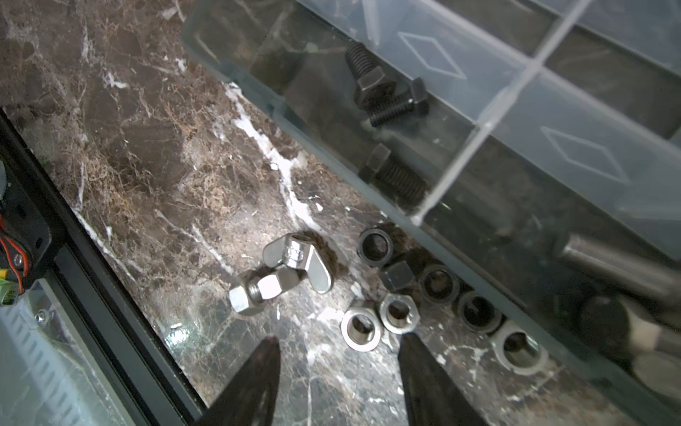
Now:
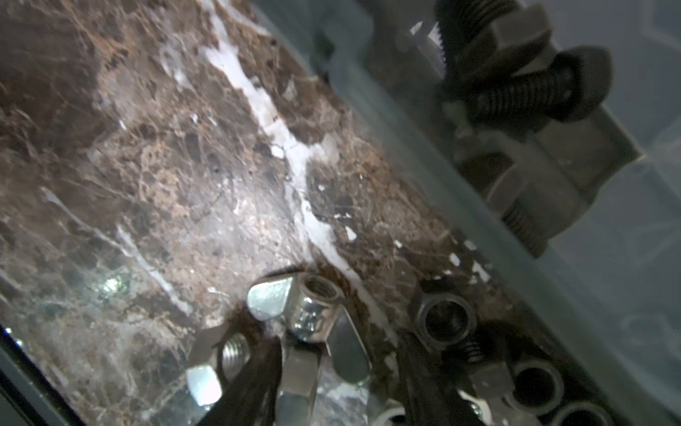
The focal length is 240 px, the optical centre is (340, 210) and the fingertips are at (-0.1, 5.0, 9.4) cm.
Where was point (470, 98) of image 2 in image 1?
[371, 116]
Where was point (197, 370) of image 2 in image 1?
[234, 291]
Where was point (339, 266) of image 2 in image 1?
[315, 228]
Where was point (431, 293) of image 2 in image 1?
[365, 231]
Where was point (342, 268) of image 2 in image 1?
[317, 229]
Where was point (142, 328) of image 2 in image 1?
[205, 287]
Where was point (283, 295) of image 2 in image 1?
[281, 247]
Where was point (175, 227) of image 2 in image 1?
[222, 220]
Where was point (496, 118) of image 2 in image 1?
[382, 124]
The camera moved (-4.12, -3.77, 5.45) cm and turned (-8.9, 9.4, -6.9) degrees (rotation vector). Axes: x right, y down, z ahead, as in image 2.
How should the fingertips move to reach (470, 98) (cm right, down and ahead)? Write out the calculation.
Same point in image 1: (371, 116)
Lens distortion: small
Corrected for the turn = (371, 116) rotated by (8.9, -9.4, 6.9) degrees = (346, 74)
Parallax in x = 346 − 470 = -124 px
Pixels from centre = 346 − 340 = 6 px
Depth = (focal length × move right − pixels from centre × move ahead) / parallax = (240 × (-4.12) − 6 × 5.45) / (-124) = (-988.8 − 32.7) / (-124) = -1021.5 / (-124) = 8.2 cm
Right of the camera ≈ 4.5 cm
Down from the camera ≈ -3.6 cm
From the fingertips = (right, down, depth) − fingertips = (4.5, -3.6, 8.2) − (-0.1, 5.0, 9.4) = (4.6, -8.6, -1.2) cm
Would the fingertips close on that exact spot? no
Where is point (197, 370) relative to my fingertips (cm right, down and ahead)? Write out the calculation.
Same point in image 1: (234, 291)
Lens distortion: small
Corrected for the turn = (234, 291) rotated by (8.9, -9.4, 6.9) degrees = (180, 241)
Parallax in y = 241 − 370 = -129 px
Pixels from centre = 241 − 210 = 31 px
Depth = (focal length × move down − pixels from centre × move ahead) / parallax = (240 × (-3.77) − 31 × 5.45) / (-129) = (-904.8 − 168.95) / (-129) = -1073.75 / (-129) = 8.3 cm
Right of the camera ≈ -5.0 cm
Down from the camera ≈ 5.2 cm
From the fingertips = (right, down, depth) − fingertips = (-5.0, 5.2, 8.3) − (-0.1, 5.0, 9.4) = (-4.9, 0.2, -1.1) cm
Would the fingertips close on that exact spot? maybe
